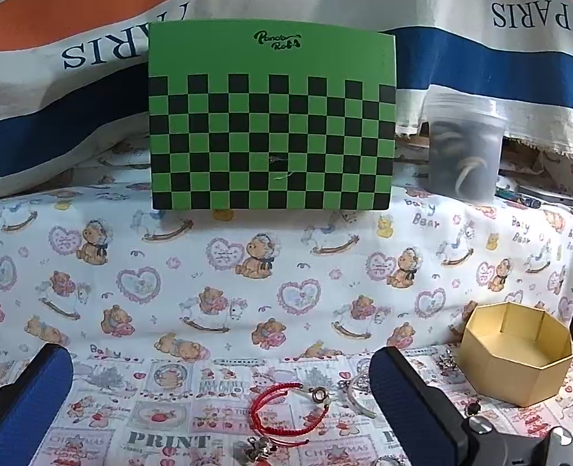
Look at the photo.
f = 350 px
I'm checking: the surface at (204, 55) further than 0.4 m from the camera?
no
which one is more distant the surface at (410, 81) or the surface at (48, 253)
the surface at (410, 81)
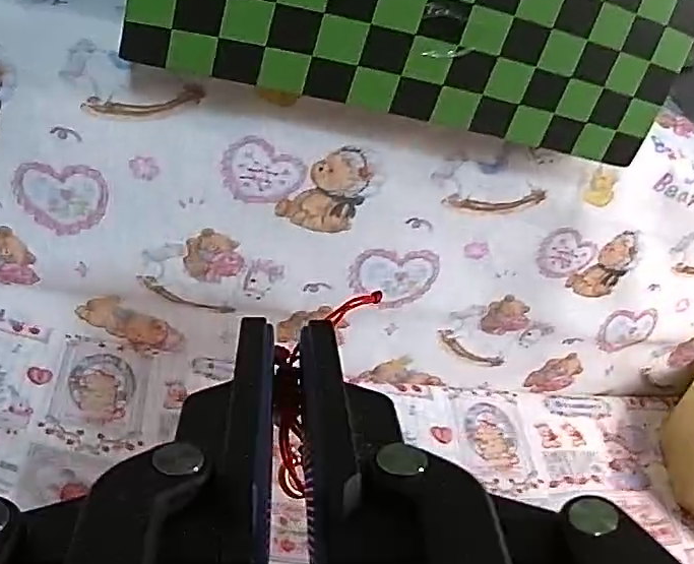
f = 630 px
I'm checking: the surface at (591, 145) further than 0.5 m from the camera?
no
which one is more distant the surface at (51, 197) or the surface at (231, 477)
the surface at (51, 197)
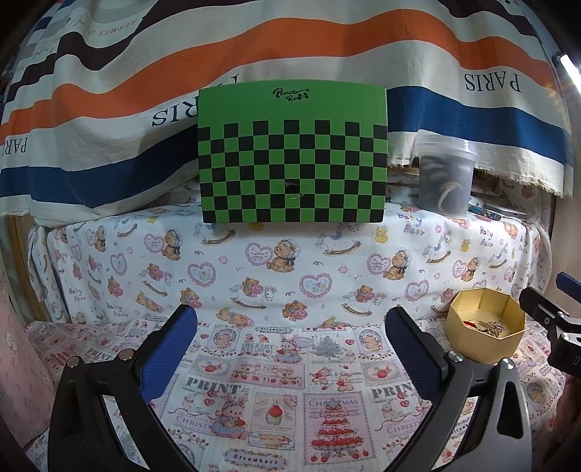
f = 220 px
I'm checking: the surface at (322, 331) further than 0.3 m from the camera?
no
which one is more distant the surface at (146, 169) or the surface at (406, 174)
the surface at (406, 174)
